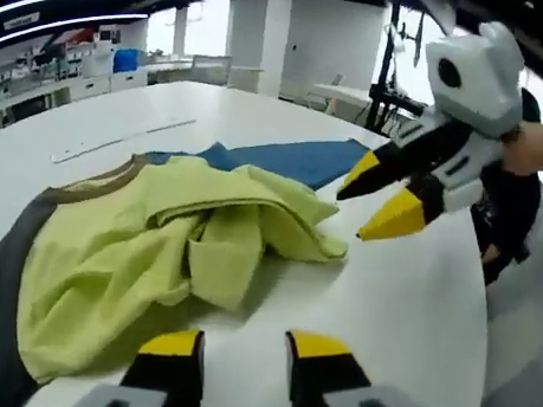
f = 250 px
Find the depth of the white table located at (396, 304). Report lengths in inches. Answer: 6.9 inches
Find the depth of the surface at (264, 64). Report lengths in inches. Answer: 148.2 inches
Find the depth of the surface at (357, 75). Report lengths in inches. Answer: 158.4 inches
Find the depth of the surface at (196, 28). Report lengths in inches. Answer: 180.4 inches
Find the depth of the surface at (379, 186). Report lengths in inches. Answer: 7.7 inches
Find the depth of the surface at (267, 359). Report lengths in inches. Answer: 4.8 inches
i need the depth for the surface at (195, 315)
Report lengths in inches. Answer: 5.4 inches
What is the distance between the camera and the surface at (284, 370)? Report lengths in inches. Answer: 4.6 inches
